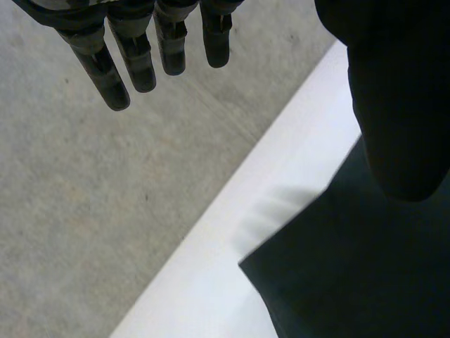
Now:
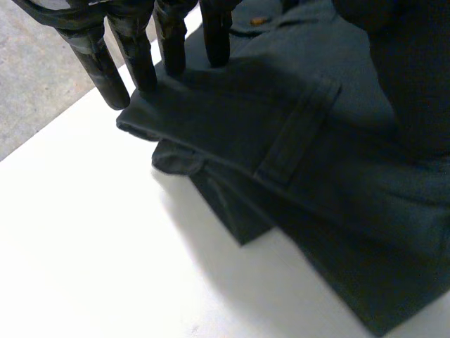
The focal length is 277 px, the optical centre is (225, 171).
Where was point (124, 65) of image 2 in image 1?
[249, 131]
